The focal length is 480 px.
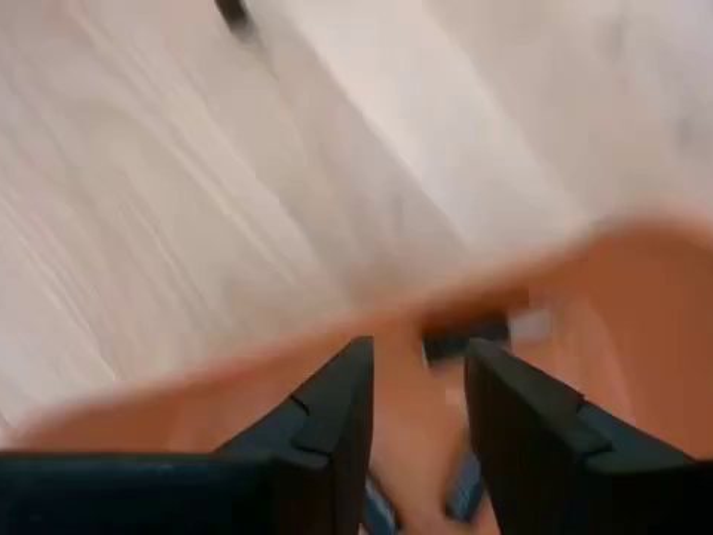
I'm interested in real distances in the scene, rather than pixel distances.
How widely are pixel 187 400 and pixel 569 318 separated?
14.9 cm

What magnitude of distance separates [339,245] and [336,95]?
0.058 metres

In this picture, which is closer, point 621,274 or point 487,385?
point 487,385

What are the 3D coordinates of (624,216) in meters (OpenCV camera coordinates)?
(0.102, -0.019, 0.176)

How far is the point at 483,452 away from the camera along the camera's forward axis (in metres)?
0.091

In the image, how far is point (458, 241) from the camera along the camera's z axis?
0.592 ft

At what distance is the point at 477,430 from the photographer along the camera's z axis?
0.094m

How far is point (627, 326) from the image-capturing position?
0.175m

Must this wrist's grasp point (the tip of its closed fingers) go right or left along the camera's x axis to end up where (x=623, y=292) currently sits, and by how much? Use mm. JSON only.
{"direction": "right", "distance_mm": 86}

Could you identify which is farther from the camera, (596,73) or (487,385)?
(596,73)

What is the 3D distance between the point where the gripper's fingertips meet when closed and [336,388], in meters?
0.037

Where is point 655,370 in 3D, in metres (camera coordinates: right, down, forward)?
(0.113, 0.039, 0.175)

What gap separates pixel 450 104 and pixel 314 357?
109 mm

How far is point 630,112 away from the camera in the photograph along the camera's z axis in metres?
0.177

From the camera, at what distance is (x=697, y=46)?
0.175 metres

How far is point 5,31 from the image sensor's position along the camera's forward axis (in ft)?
0.633

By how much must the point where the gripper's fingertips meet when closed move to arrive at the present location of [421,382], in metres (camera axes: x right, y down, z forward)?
(0.009, 0.024, 0.071)

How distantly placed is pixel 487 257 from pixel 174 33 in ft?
0.490

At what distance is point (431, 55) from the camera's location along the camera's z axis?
0.182m

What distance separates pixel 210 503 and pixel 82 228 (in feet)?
0.607

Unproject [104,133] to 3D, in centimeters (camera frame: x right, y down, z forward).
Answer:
(-9.8, -5.2, 19.0)

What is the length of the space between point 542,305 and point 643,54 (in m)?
0.103

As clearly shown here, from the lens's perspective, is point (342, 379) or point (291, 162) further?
point (291, 162)

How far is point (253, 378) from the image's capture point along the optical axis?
185mm

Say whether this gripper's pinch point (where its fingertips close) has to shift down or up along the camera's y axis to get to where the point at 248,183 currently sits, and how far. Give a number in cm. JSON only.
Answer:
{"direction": "up", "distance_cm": 5.1}
